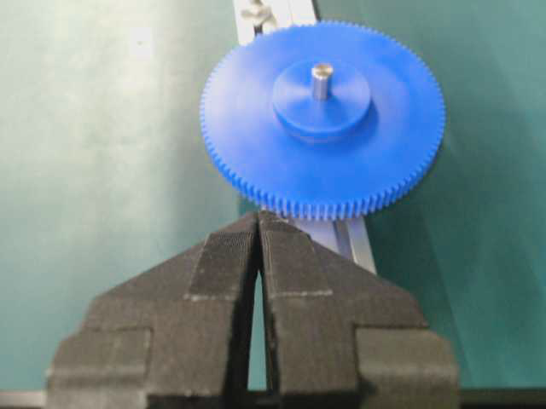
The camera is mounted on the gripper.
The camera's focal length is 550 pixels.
Prompt: What distance is there between the spot at (533, 29) and the spot at (525, 82)? Report lengths in centimeters. Return JSON.
Response: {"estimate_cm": 6.1}

Prompt: What distance is there between the spot at (525, 142) and the spot at (540, 203)? Report lengths in centimeters. Return JSON.
Response: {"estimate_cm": 5.0}

Prompt: What distance is there between the spot at (513, 216) and the spot at (31, 204)? Report lengths in centimeters. Return JSON.
Response: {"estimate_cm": 31.9}

